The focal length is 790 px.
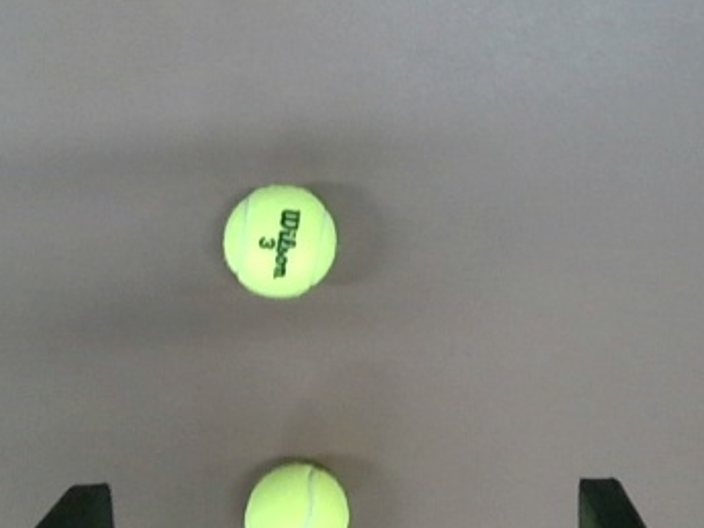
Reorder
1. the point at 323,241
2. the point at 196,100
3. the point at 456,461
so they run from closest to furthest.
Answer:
the point at 323,241 < the point at 196,100 < the point at 456,461

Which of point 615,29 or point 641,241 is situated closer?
point 615,29

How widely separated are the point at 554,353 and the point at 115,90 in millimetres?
332

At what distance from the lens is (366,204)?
0.51 meters

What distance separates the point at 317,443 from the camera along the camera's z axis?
1.817 feet

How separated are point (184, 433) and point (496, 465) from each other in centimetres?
21.6

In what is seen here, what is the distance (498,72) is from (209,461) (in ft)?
1.08

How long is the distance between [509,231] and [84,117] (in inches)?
11.09

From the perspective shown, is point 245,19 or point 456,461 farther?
point 456,461

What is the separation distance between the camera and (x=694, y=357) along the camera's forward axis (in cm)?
52.0

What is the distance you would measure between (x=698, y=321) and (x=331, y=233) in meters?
0.25

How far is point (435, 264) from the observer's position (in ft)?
1.69

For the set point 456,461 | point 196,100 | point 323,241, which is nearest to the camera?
point 323,241

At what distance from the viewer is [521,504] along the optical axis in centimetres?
55.5

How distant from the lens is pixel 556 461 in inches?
21.46

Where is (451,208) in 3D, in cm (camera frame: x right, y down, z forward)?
(6.5, -3.6, 50.6)

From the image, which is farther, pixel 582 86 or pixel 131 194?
pixel 131 194

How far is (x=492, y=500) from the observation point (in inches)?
21.88

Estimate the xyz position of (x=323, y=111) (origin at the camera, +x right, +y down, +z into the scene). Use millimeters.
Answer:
(-18, -97, 497)

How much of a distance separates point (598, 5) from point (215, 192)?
0.883 ft

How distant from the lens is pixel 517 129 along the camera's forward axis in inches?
19.32

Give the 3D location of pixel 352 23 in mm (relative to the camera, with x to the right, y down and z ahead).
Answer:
(0, -150, 481)

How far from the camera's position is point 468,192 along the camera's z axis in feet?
1.65
